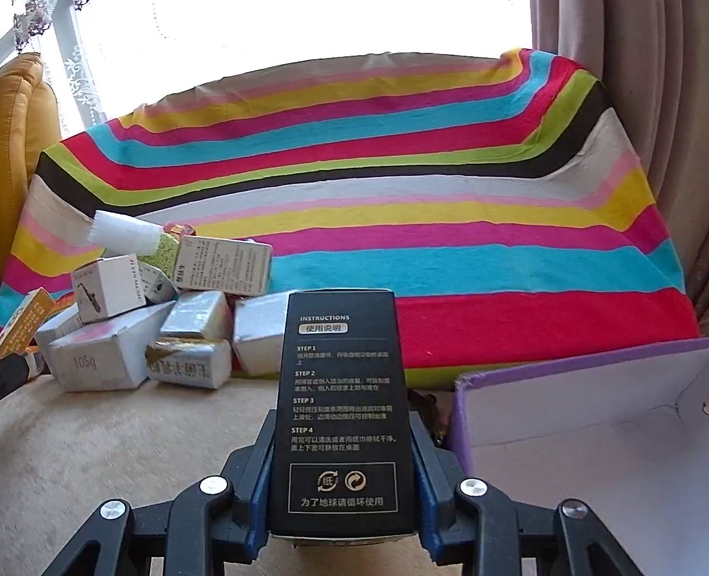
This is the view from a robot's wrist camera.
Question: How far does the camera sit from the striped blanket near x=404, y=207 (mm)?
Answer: About 368 mm.

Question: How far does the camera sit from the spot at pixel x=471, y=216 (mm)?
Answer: About 345 mm.

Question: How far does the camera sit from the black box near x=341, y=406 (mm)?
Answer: About 93 mm.

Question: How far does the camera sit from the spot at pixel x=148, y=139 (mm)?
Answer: About 574 mm.

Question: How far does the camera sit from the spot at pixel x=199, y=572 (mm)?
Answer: About 43 mm.

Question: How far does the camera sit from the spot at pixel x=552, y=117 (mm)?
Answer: About 402 mm.

